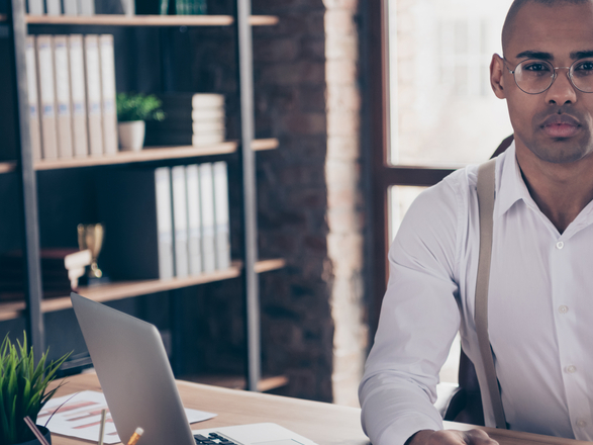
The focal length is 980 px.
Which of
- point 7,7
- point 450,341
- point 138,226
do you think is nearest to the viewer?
point 450,341

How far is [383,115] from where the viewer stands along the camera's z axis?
3.40 m

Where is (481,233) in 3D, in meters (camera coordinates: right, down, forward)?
(0.31, 0.02, 1.61)

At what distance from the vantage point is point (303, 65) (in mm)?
3303

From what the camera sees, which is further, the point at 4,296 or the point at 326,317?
the point at 326,317

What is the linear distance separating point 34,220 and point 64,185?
60 centimetres

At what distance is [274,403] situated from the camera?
1557mm

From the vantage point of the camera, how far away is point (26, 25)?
2882 mm

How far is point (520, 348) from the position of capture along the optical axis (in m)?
1.58

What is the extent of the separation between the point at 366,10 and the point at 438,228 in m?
1.95

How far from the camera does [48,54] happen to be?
2626mm

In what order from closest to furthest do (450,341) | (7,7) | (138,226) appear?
(450,341), (7,7), (138,226)

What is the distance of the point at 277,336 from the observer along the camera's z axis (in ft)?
11.3

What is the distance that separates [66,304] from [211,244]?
0.58 m

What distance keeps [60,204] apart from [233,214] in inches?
25.3

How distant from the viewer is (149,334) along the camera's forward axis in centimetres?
109

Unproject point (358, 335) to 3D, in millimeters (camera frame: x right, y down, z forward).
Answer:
(219, 400, 3460)

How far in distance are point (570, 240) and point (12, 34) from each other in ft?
5.03

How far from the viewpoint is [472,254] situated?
1.61 meters

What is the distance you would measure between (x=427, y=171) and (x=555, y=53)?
1.78 m

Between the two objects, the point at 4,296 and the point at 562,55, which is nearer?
the point at 562,55

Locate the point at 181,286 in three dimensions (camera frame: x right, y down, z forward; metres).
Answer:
(-0.38, 0.21, 3.24)
